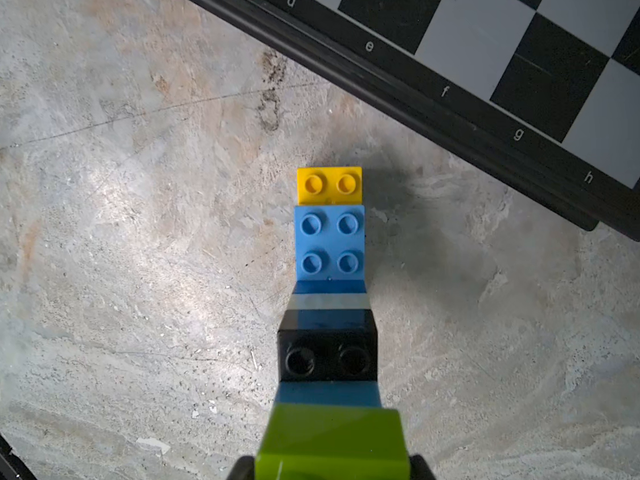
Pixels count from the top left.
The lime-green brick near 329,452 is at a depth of 0.080 m.
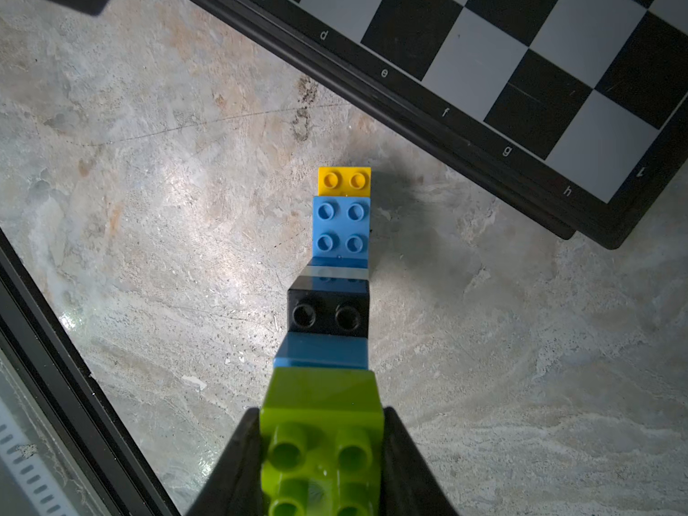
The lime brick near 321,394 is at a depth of 0.089 m.
